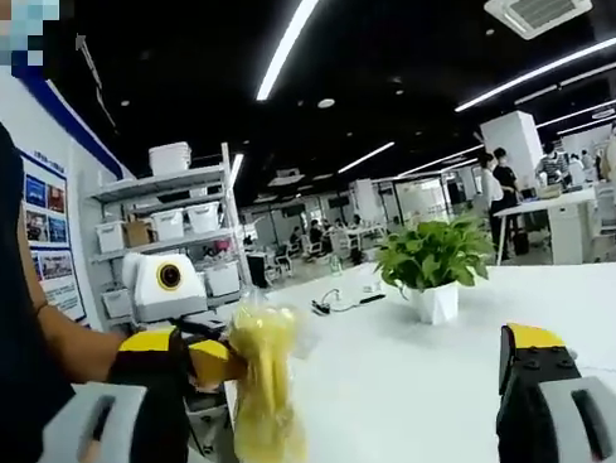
Q: Relative to the camera, is the white table seen at (x=441, y=409) farther off than the potted plant seen at (x=431, y=260)? True or false?
A: false
Q: What's the range from the camera to the spot at pixel (x=384, y=164) in inches? Just the number.
A: 216.0
Q: In this picture, how far from the camera is the spot at pixel (x=116, y=175) in inches? Just the number.
A: 108.0
Q: If you stretched a string from the potted plant seen at (x=431, y=260) straight to the white table seen at (x=441, y=409), how long would it be in inches? Just the number.
A: 15.0
Q: depth of the spot at pixel (x=407, y=207)
In inches, please. Just the number.
A: 212.7
